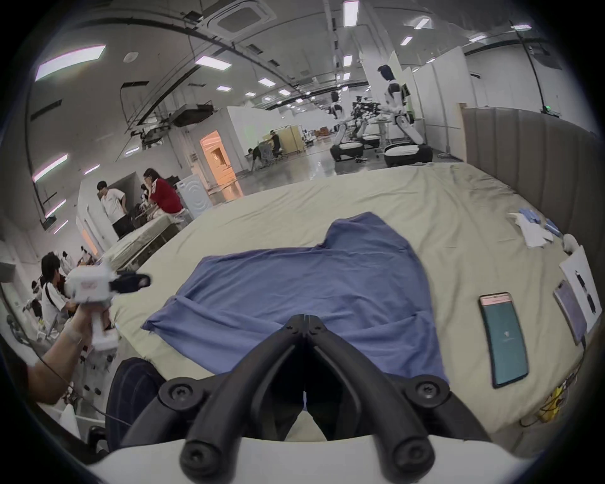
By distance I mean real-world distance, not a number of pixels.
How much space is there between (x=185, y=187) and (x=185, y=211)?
0.532 meters

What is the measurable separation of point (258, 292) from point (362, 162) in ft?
11.530

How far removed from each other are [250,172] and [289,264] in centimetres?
747.3

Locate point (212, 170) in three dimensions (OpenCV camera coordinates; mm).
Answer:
(-4134, -3297, 7214)

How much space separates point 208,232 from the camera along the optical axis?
85.9cm

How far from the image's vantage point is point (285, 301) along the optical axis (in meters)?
0.343

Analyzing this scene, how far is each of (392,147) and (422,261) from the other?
255.6 cm

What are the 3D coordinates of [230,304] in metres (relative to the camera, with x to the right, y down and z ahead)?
(-0.164, 0.141, 0.371)

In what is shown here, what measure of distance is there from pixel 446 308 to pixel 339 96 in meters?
4.285

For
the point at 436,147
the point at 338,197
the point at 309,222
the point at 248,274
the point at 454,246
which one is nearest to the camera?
the point at 454,246

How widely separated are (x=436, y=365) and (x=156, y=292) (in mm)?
811

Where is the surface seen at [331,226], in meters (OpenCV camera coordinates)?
(0.083, -0.046, 0.496)

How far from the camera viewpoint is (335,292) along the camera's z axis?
32.3cm

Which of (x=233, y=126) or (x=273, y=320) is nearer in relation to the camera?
(x=273, y=320)

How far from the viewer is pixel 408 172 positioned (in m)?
0.785

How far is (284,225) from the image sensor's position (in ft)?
2.095

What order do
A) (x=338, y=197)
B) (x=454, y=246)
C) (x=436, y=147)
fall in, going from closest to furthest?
(x=454, y=246) < (x=338, y=197) < (x=436, y=147)

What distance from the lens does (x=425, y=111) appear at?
2.480 m

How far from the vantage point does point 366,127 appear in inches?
170.48

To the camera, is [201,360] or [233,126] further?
[233,126]

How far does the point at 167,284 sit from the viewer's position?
53.7 centimetres

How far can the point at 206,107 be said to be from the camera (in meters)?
5.243
